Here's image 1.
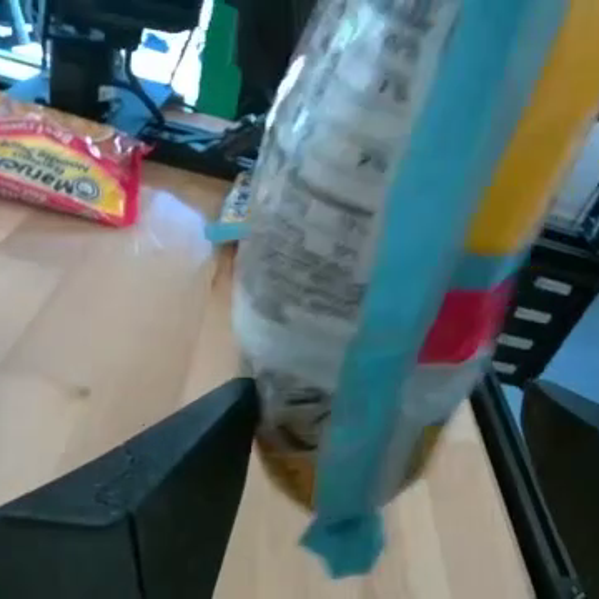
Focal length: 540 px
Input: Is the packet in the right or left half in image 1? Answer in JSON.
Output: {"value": "left"}
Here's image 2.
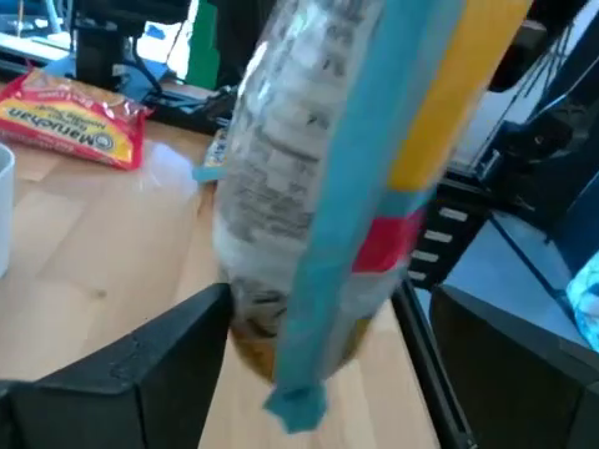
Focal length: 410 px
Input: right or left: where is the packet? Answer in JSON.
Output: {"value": "left"}
